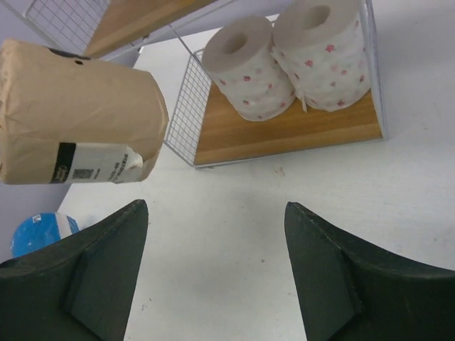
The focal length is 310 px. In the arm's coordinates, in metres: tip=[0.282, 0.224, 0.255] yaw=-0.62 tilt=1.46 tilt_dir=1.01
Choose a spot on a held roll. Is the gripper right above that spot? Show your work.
Held roll: pixel (72, 135)
Spot straight below the gripper: (338, 295)
Gap right in the image ≈ -0.100 m
Gap up in the image ≈ 0.069 m
Image right, in the arm's axes = (cos(yaw), sin(yaw)) = (cos(-0.62), sin(-0.62)) = (0.814, -0.581)
Image up, in the arm's axes = (-sin(yaw), cos(yaw)) = (0.581, 0.814)
Move = gap right · image right + gap up · image up = -0.100 · (0.814, -0.581) + 0.069 · (0.581, 0.814) = (-0.041, 0.114) m
New position = tip + move = (0.282, 0.224) + (-0.041, 0.114) = (0.241, 0.338) m
Distance to move = √((-0.041)² + 0.114²) = 0.121 m
Lined up (within 0.02 m)? 0.121 ≥ 0.02, so no
